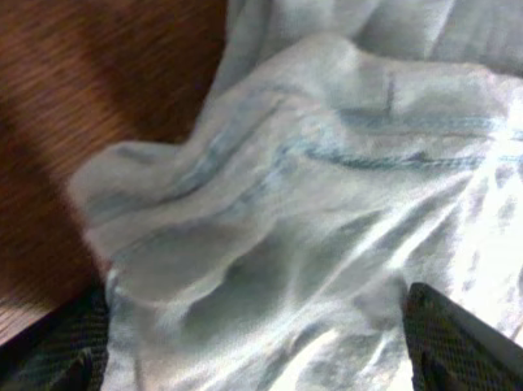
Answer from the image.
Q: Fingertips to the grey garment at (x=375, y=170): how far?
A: The gap from the gripper tips to the grey garment at (x=375, y=170) is around 4.1 cm.
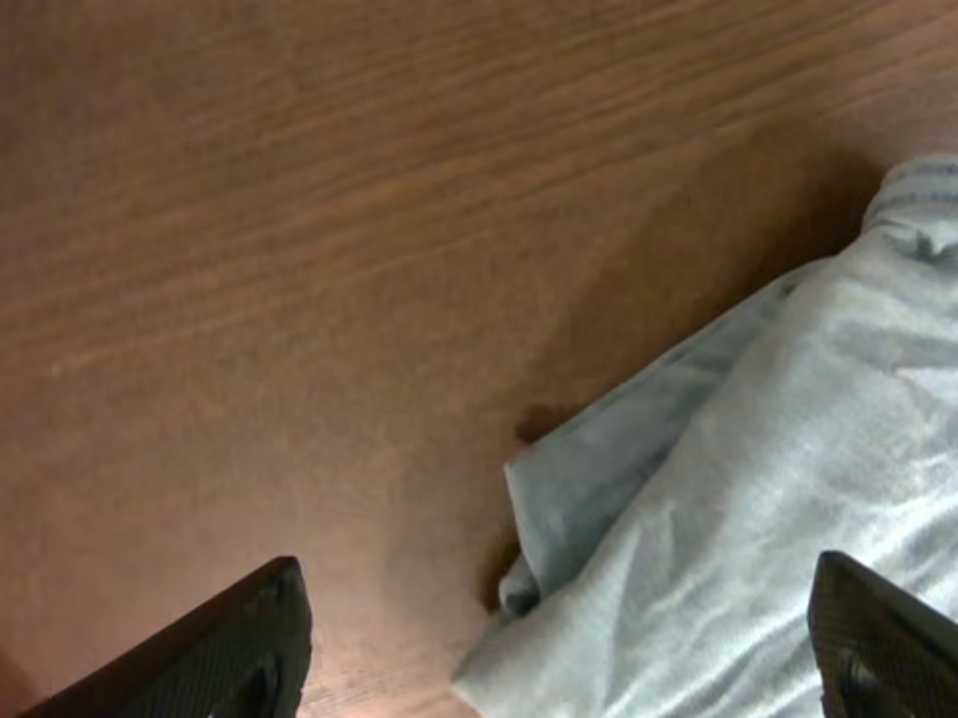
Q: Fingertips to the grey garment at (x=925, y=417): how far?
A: The gap from the gripper tips to the grey garment at (x=925, y=417) is around 11.8 cm.
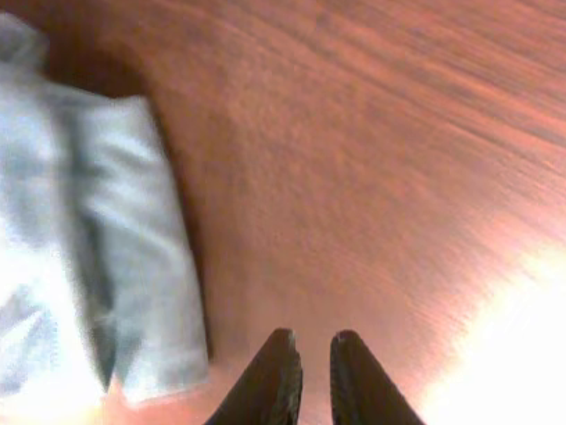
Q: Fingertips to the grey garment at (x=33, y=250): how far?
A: The gap from the gripper tips to the grey garment at (x=33, y=250) is around 10.7 cm.
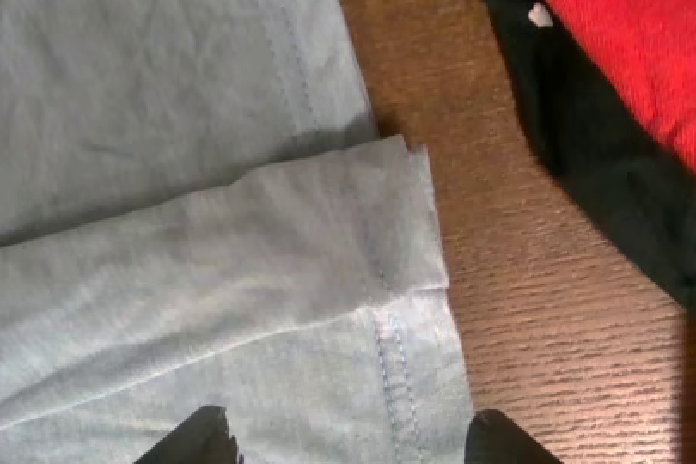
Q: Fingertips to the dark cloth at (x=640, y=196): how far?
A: The gap from the gripper tips to the dark cloth at (x=640, y=196) is around 8.7 cm.
